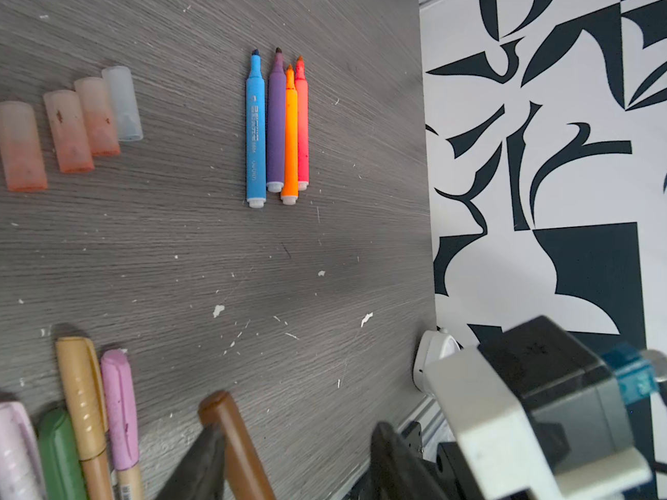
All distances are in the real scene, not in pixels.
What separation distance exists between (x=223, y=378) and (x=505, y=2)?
2.575ft

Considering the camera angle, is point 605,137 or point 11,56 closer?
point 11,56

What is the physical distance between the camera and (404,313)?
549mm

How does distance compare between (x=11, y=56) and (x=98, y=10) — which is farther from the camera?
(x=98, y=10)

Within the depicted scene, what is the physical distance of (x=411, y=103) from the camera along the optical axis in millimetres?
629

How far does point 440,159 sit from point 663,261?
371 millimetres

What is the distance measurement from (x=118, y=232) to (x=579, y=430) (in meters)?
0.216

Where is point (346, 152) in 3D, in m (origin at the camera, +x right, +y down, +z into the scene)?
(0.014, -0.111, 0.423)

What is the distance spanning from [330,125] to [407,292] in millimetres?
284

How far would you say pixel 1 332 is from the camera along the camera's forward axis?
0.460 ft

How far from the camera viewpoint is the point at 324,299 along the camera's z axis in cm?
36.5

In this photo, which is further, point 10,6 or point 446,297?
point 446,297

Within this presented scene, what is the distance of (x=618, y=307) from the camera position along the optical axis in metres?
0.601

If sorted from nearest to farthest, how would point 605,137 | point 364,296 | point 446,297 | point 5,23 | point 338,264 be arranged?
point 5,23 < point 338,264 < point 364,296 < point 605,137 < point 446,297

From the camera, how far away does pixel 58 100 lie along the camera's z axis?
0.506 feet

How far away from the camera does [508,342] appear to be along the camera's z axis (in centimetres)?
12.2

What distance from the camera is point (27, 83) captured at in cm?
15.3

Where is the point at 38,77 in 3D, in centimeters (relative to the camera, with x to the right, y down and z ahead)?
(-14.8, -8.1, 15.6)

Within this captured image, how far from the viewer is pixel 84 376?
159 mm

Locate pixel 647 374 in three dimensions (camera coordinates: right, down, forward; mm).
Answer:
(93, 35, 114)

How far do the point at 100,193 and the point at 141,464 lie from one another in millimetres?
149

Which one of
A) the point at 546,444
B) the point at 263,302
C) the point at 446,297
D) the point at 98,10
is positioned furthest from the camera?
the point at 446,297

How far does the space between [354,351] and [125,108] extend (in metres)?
0.327
